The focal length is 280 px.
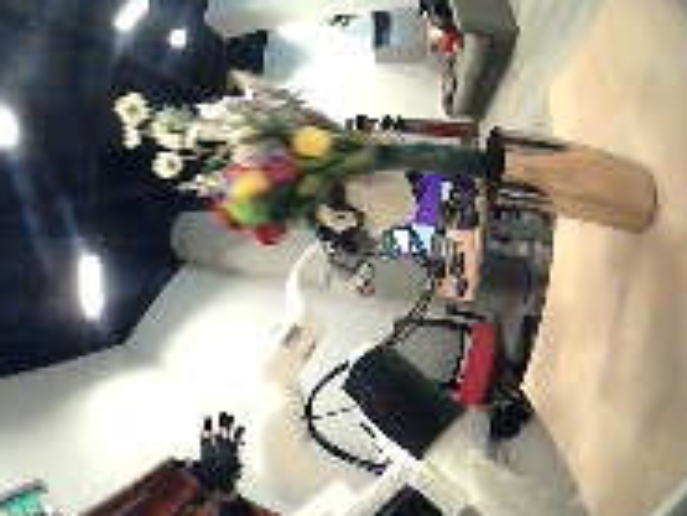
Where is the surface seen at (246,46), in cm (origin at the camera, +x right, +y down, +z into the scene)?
(-134.1, -355.9, 380.2)

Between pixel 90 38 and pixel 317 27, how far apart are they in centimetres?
331.7

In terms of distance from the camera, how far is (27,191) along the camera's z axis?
138.4cm

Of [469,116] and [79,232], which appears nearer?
[79,232]

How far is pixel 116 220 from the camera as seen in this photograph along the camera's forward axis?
2.43 m

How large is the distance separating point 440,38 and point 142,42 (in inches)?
130.77

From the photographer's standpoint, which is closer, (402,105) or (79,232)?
(79,232)

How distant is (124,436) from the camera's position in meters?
1.32

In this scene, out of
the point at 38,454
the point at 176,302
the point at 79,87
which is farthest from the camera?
the point at 176,302

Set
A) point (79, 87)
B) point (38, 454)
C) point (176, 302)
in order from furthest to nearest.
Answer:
point (176, 302) > point (79, 87) > point (38, 454)

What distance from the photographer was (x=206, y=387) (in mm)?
2150

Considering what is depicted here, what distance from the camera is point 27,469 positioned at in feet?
2.07

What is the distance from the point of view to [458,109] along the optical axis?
3.11 metres

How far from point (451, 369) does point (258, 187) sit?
1.97 metres

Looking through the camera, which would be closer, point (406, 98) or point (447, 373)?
point (447, 373)

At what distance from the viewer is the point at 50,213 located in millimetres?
1648

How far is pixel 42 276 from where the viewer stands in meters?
1.64

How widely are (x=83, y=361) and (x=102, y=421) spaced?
3.186 ft

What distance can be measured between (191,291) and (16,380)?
217.9 centimetres

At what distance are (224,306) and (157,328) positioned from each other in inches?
33.92

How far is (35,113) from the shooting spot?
1.28 m

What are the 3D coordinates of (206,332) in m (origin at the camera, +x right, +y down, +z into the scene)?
(-1.375, 0.789, 2.611)

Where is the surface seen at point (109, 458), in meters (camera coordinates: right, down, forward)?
(-1.319, 1.296, 1.082)
